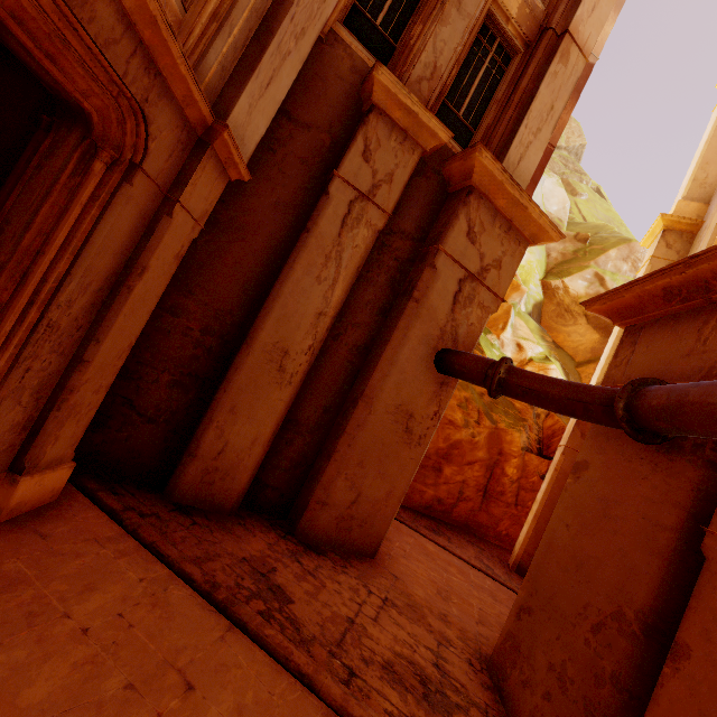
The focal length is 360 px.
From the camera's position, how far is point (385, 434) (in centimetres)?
663

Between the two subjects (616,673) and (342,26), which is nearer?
(616,673)

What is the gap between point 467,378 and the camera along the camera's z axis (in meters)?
6.27

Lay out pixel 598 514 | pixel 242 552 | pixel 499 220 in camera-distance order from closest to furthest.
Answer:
1. pixel 598 514
2. pixel 242 552
3. pixel 499 220

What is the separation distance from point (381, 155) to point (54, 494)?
6.72 metres

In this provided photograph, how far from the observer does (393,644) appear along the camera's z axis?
15.4ft

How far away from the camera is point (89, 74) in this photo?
8.91 feet

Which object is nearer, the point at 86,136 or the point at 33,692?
the point at 33,692

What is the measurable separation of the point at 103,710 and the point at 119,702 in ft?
0.36

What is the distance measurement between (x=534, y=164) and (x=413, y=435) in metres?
6.23

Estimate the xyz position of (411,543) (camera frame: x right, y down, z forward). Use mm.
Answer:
(1307, 4554, 8805)

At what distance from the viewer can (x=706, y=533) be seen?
10.0 ft

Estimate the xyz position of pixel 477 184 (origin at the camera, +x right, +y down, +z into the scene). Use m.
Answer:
(2.21, -3.23, 6.65)

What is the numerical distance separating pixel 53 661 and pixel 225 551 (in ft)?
7.67

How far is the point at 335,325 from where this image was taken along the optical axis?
659 centimetres

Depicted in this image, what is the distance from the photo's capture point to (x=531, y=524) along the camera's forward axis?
11008 millimetres

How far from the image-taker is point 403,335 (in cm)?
652

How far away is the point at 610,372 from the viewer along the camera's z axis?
570 cm

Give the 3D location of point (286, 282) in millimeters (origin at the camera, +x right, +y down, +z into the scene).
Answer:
(-1162, -1216, 5766)

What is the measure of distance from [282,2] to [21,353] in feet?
14.9

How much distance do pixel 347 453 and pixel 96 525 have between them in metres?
3.59

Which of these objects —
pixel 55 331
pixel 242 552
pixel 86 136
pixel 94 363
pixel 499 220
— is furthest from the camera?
pixel 499 220

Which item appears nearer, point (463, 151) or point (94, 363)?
point (94, 363)
